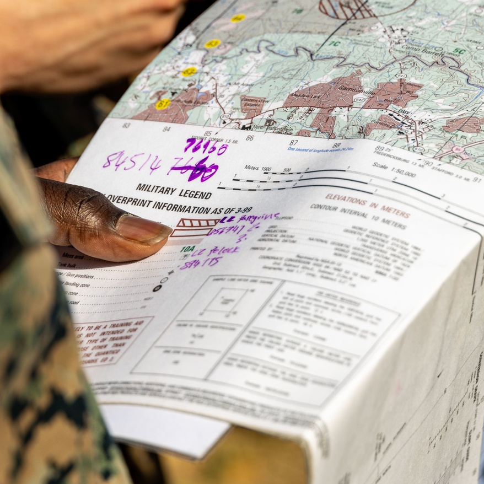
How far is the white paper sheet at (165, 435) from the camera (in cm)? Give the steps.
Edge pixels: (99, 406), (223, 435)
Physical size ≈ 4.9 cm
Apparent size = √((223 − 99)² + (435 − 406)²) = 127 px
Focal length ≈ 2050 px
Depth = focal length × physical size ÷ apparent size = 2050 × 4.9 ÷ 127 = 79.1 cm
